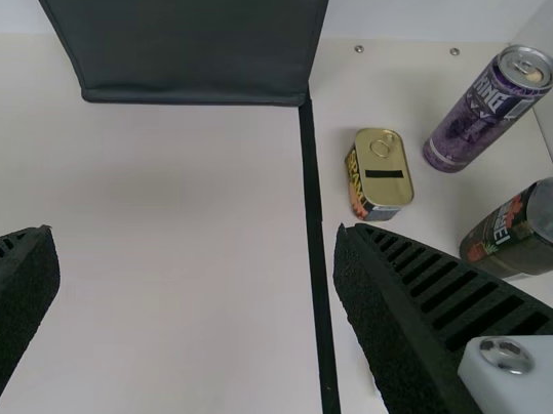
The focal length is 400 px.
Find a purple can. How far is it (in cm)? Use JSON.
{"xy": [517, 77], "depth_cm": 37.2}
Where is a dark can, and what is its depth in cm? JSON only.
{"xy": [510, 244], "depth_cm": 37.1}
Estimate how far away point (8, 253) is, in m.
0.096
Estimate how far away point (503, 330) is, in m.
0.071
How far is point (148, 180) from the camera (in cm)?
49.0
